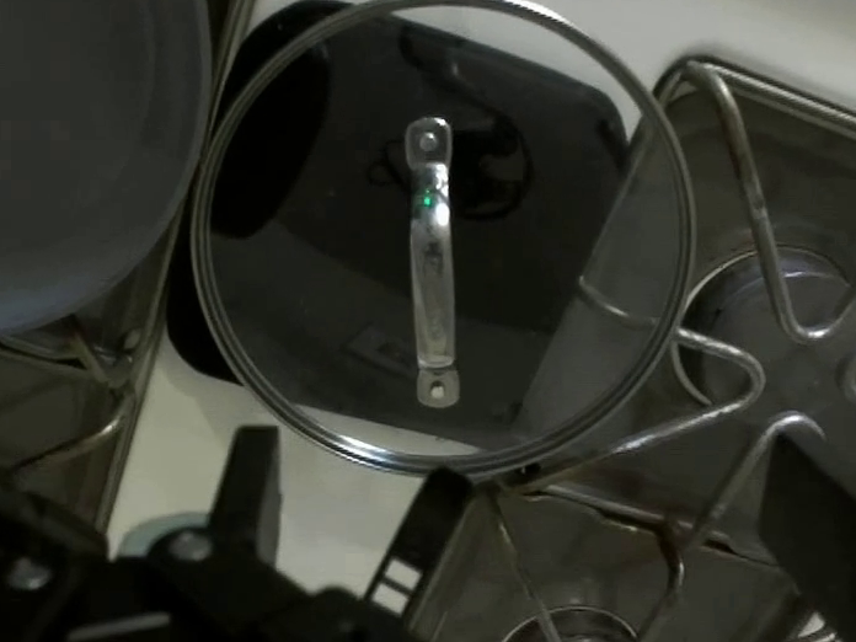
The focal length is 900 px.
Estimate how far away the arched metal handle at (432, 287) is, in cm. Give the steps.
Real size ≈ 13.2 cm
Opposite edges: (427, 117), (436, 407)
Size in the image = √((436 − 427)² + (407 − 117)²) = 290 px
Depth = focal length × real size / size in the image = 900 × 13.2 / 290 = 41.0 cm
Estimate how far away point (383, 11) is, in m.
0.352
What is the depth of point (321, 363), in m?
0.421
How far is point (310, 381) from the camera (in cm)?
42.6
